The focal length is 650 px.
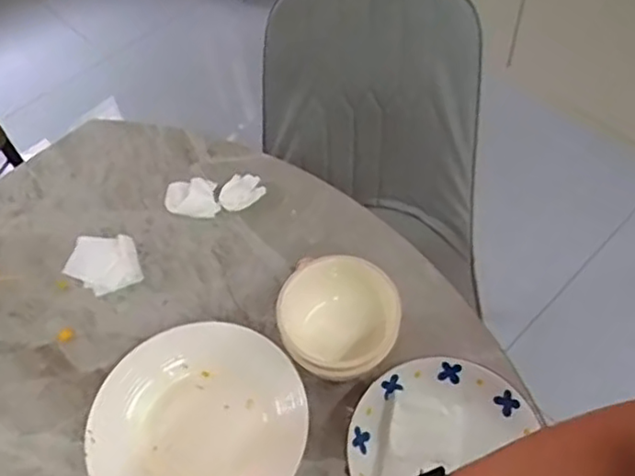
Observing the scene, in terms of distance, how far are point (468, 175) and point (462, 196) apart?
4.0cm

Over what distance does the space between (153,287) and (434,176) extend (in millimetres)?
587

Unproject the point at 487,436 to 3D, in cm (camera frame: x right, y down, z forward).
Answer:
(17.4, 20.3, 65.9)

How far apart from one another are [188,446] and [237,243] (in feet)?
0.85

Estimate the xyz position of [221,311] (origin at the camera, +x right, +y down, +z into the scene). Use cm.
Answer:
(-11.5, 8.9, 77.7)

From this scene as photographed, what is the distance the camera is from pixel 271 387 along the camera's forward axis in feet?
2.29

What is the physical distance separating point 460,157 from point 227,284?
22.06 inches

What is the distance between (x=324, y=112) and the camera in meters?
1.12

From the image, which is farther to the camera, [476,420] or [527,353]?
[527,353]

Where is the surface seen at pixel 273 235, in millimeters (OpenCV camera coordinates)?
(-57, -3, 836)

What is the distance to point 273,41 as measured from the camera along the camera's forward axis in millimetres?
1049

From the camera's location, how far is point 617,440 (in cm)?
35.6

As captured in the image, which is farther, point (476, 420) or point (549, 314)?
point (549, 314)

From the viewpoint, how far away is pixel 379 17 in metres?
1.01

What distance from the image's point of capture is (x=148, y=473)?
654 millimetres

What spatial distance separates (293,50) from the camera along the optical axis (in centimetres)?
104.9

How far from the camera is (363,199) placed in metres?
1.24

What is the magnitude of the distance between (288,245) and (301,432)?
0.807 feet

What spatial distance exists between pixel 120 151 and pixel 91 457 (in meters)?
0.44

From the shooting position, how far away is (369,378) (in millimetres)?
726

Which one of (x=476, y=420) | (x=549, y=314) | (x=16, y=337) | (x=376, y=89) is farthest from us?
(x=549, y=314)

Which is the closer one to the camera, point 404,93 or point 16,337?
point 16,337

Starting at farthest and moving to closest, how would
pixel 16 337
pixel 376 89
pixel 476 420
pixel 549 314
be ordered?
1. pixel 549 314
2. pixel 376 89
3. pixel 16 337
4. pixel 476 420
